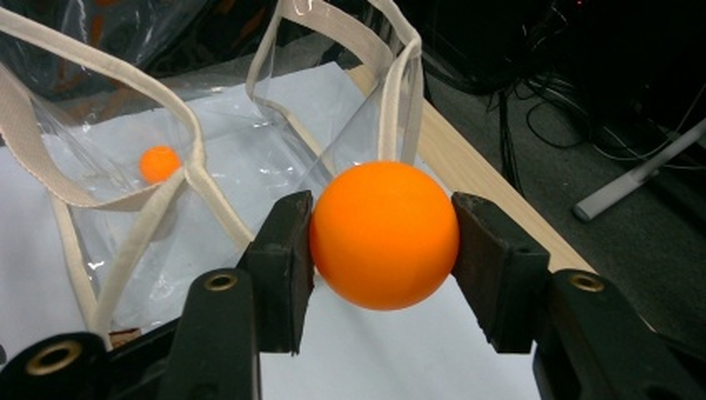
Operator: Looking at this photo, what's the depth of the spot at pixel (253, 125)?
A. 88.9 cm
B. 41.9 cm
Robot: B
Operator: Which is nearest the camera out of the spot at pixel (641, 175) and the spot at pixel (330, 325)?
A. the spot at pixel (330, 325)
B. the spot at pixel (641, 175)
Robot: A
Operator: Please report the distance between the lens and the spot at pixel (312, 107).
A. 31.7 cm
B. 92.5 cm
C. 45.3 cm
D. 64.7 cm
Robot: C
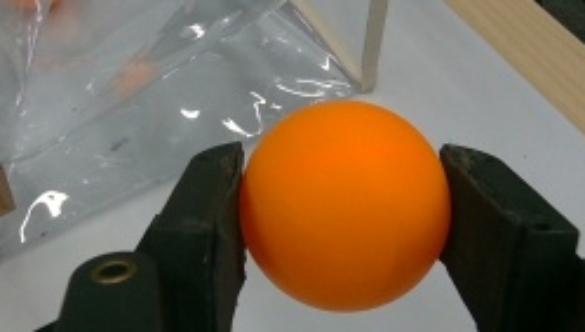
Operator: Looking at this photo, what's the depth of the spot at pixel (59, 253)?
A. 18.4 cm
B. 26.0 cm
C. 9.2 cm
D. 13.0 cm
Robot: B
Operator: Which is nearest the camera out of the spot at pixel (426, 64) and the spot at pixel (501, 34)?
A. the spot at pixel (501, 34)
B. the spot at pixel (426, 64)
Robot: B
Operator: Please report the distance between the lens and the spot at pixel (177, 109).
A. 44.0 cm
B. 31.2 cm
Robot: B
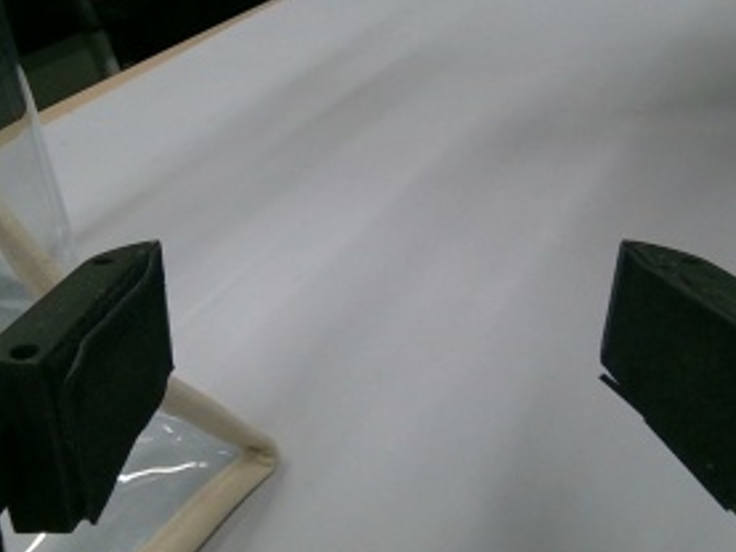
Operator: Looking at this photo, what's the depth of the spot at pixel (708, 46)?
A. 24.5 cm
B. 16.0 cm
C. 37.7 cm
D. 57.9 cm
Robot: C
Operator: Which is nearest the camera out of the spot at pixel (490, 423) and the spot at pixel (38, 322)?
A. the spot at pixel (490, 423)
B. the spot at pixel (38, 322)
Robot: B
Operator: Please report the distance between the lens and the spot at pixel (641, 192).
A. 7.9 cm
B. 25.8 cm
C. 14.3 cm
D. 4.4 cm
Robot: B
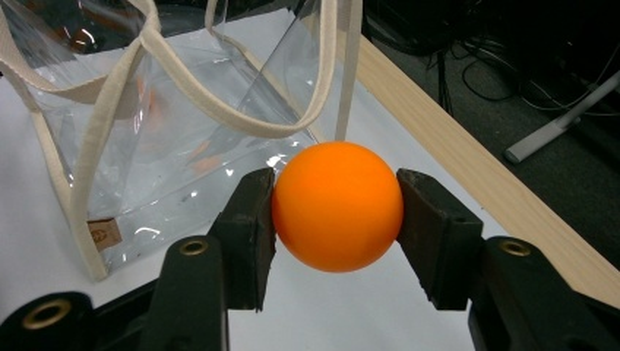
Operator: Looking at this photo, what's the depth of the spot at pixel (480, 75)?
A. 301.5 cm
B. 151.9 cm
C. 76.5 cm
D. 598.4 cm
Robot: B
Operator: Which is nearest the camera out of the spot at pixel (78, 234) and the spot at pixel (556, 158)?
A. the spot at pixel (556, 158)
B. the spot at pixel (78, 234)
Robot: B
Operator: Please report the distance between the lens and the spot at pixel (493, 138).
A. 131.0 cm
B. 63.4 cm
C. 91.1 cm
Robot: A
